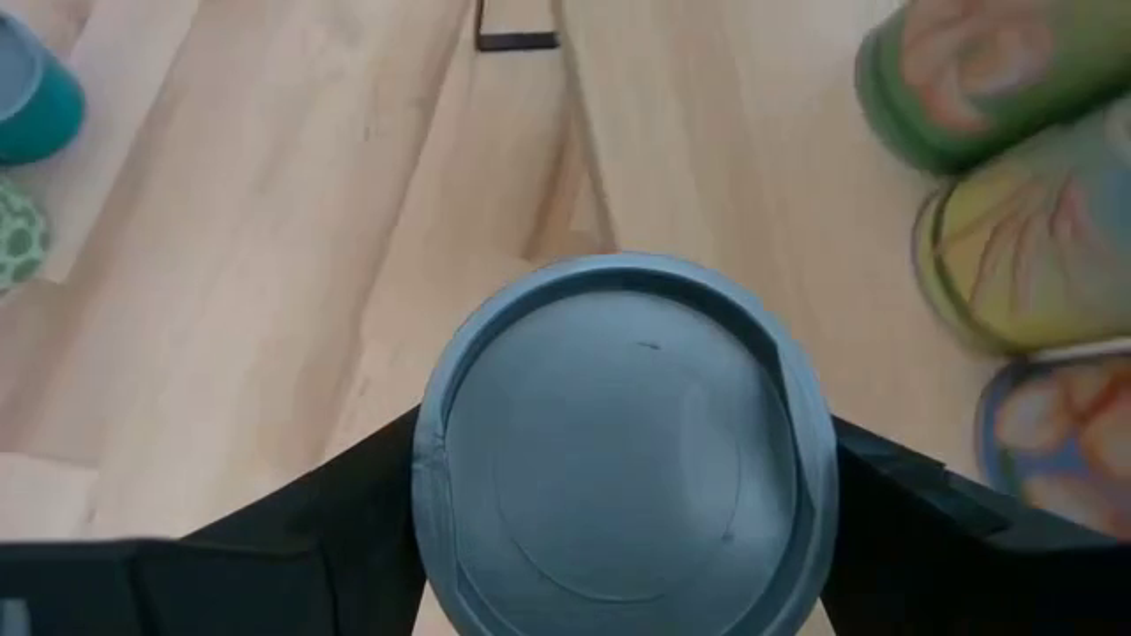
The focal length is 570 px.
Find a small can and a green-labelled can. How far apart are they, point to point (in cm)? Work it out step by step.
Small can: pixel (1022, 230), depth ≈ 16.6 cm
Green-labelled can: pixel (979, 69), depth ≈ 17.2 cm
Gap in the image plane ≈ 5.1 cm
Depth gap = 17.2 - 16.6 = 0.6 cm
Straight-line distance = sqrt(gap in the image plane^2 + depth gap^2) = sqrt(5.1^2 + 0.6^2) = 5.1 cm
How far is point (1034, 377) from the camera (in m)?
0.180
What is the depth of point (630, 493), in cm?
8.5
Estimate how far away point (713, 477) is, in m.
0.086
